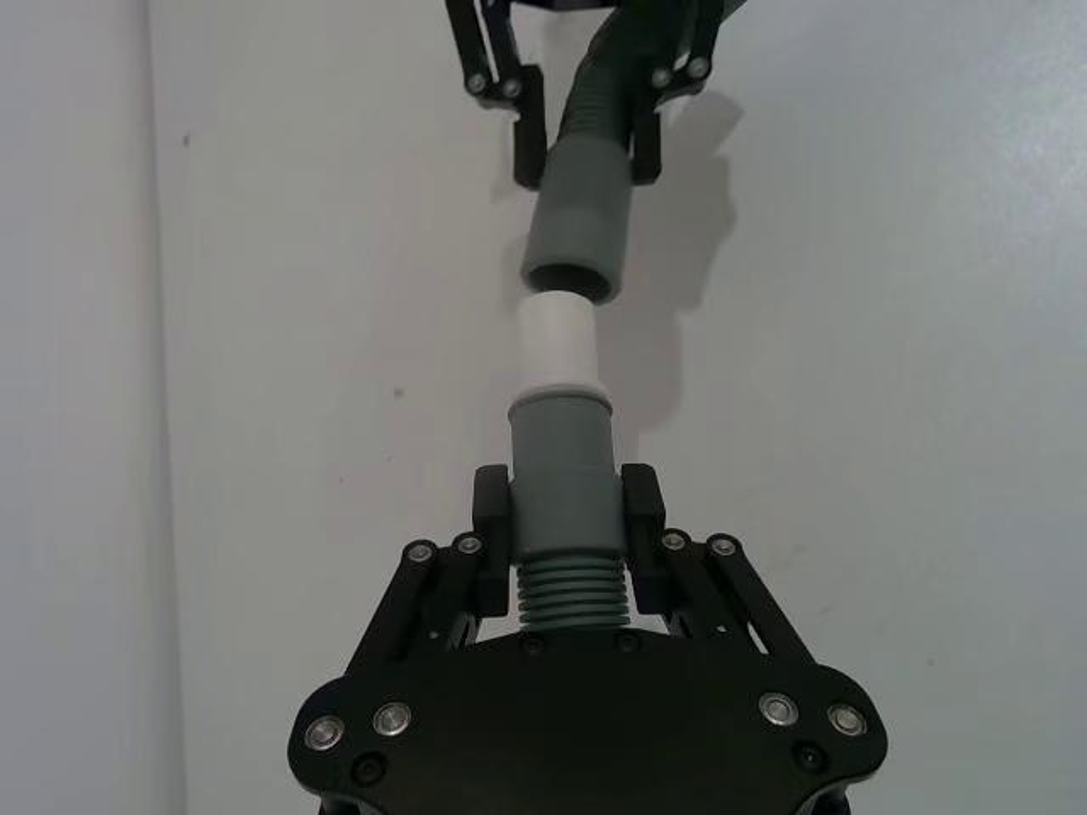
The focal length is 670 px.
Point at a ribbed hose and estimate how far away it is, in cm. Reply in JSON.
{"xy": [568, 590], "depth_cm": 13.4}
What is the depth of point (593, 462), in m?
0.144
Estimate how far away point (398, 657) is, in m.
0.113
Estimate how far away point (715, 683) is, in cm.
9.6
